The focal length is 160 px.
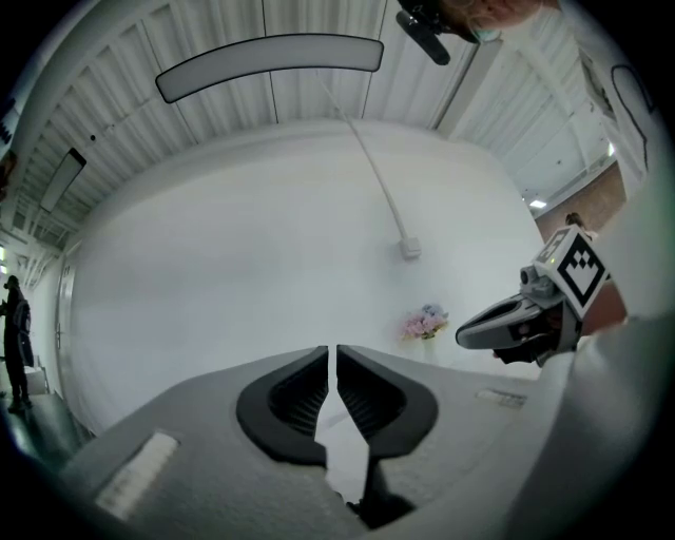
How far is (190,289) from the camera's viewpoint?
0.584m

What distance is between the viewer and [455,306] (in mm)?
656

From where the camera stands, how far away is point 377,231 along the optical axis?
734mm

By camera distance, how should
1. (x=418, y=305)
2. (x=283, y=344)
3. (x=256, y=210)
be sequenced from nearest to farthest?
(x=283, y=344) < (x=418, y=305) < (x=256, y=210)

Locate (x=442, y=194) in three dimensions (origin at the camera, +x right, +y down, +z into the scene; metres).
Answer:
(0.683, -0.474, 0.862)

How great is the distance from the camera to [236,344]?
0.541 m

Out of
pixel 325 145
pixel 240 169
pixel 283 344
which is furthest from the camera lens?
pixel 325 145

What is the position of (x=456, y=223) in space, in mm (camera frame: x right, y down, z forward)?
(715, -269, 802)

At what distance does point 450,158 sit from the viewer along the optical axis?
1.022m

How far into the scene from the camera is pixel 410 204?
806mm

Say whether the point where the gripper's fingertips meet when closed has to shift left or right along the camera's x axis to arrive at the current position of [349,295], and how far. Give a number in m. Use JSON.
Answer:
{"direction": "right", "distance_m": 0.045}

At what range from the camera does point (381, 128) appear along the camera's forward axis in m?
1.045

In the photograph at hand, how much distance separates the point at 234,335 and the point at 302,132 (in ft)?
4.400

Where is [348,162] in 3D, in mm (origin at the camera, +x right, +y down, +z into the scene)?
(74, -641, 865)

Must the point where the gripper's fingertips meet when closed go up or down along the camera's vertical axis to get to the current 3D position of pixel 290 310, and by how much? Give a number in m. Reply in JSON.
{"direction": "down", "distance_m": 0.114}

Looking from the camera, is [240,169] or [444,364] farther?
[240,169]

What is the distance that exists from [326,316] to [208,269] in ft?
1.908

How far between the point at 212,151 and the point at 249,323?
1.289 m

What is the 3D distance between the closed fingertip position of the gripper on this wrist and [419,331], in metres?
0.507

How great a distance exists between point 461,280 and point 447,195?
568mm

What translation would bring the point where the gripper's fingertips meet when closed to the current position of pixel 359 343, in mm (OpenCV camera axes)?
(80, 240, 471)

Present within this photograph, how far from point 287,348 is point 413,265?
2.138ft

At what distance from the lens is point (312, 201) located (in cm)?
75.6

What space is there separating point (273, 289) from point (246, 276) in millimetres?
138

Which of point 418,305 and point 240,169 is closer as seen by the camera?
point 418,305

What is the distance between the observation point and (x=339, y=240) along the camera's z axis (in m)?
0.704

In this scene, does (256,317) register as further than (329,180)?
No
